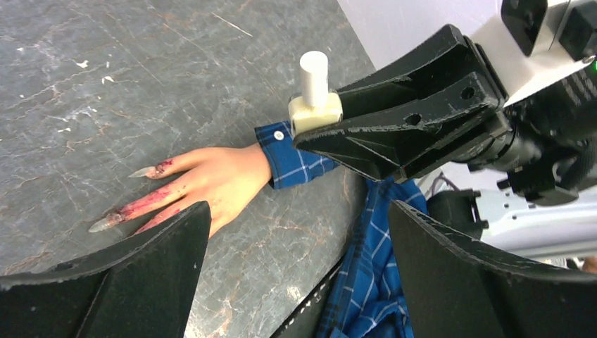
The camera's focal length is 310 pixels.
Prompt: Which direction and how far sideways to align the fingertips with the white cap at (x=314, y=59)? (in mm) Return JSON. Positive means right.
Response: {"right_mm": 9}

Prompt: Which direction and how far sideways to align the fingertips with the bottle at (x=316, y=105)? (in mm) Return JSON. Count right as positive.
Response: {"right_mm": 11}

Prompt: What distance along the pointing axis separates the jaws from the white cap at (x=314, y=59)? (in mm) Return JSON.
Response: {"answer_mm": 74}

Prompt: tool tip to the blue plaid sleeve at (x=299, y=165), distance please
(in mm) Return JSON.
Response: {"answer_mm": 238}

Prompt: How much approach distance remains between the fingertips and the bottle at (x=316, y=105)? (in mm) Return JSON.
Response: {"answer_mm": 71}

